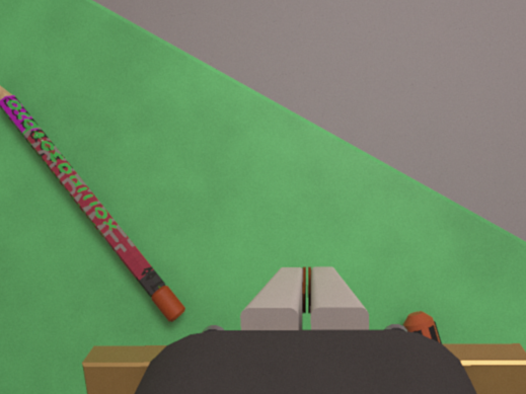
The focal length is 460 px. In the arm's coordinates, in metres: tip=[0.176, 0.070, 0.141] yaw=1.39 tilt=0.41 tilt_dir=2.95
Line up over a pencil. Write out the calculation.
Pencil: at (89, 205)
Going straight down, the gripper lands at: (308, 262)
Offset right in the image ~ -0.092 m
Offset up in the image ~ 0.024 m
Image right, in the arm's axes = (cos(yaw), sin(yaw)) = (cos(1.39), sin(1.39)) = (0.180, 0.984)
Image up, in the arm's axes = (-sin(yaw), cos(yaw)) = (-0.984, 0.180)
Move = offset right * image right + offset up * image up = -0.092 * (0.180, 0.984) + 0.024 * (-0.984, 0.180) = (-0.040, -0.086) m
Goal = tip + move = (0.176, 0.070) + (-0.040, -0.086) = (0.136, -0.016) m
Distance to move = sqrt((-0.040)**2 + (-0.086)**2) = 0.095 m
Lined up to begin with (within 0.02 m)? 0.095 >= 0.02, so no
